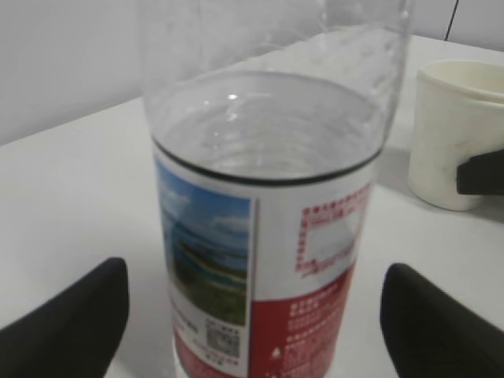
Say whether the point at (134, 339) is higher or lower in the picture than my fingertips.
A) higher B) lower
B)

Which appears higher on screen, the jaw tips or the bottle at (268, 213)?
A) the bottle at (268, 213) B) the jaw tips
A)

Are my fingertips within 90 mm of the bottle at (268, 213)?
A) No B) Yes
B)

